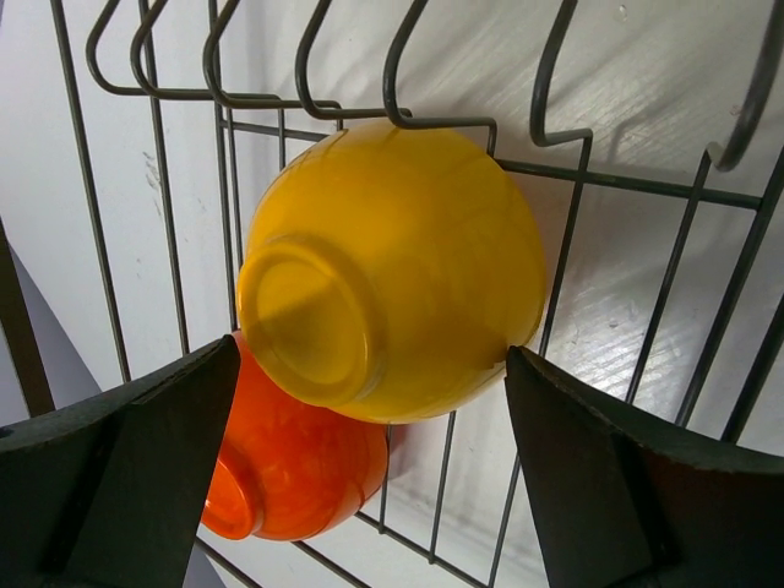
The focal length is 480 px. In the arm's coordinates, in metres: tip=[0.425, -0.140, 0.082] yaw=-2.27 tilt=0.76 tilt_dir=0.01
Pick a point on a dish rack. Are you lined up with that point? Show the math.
Dish rack: pixel (719, 158)
Spot straight below the gripper: (371, 354)
Offset right in the image ≈ 0.082 m
Offset up in the image ≈ 0.059 m
Image right, in the arm's axes = (cos(yaw), sin(yaw)) = (cos(-2.27), sin(-2.27)) = (-0.644, -0.765)
Image up, in the arm's axes = (-sin(yaw), cos(yaw)) = (0.765, -0.644)
Move = offset right × image right + offset up × image up = 0.082 × (-0.644, -0.765) + 0.059 × (0.765, -0.644) = (-0.008, -0.101) m
New position = tip + move = (0.425, -0.140) + (-0.008, -0.101) = (0.417, -0.241) m
Length of the move = √((-0.008)² + (-0.101)²) = 0.101 m
Lined up (within 0.02 m)? 0.101 ≥ 0.02, so no
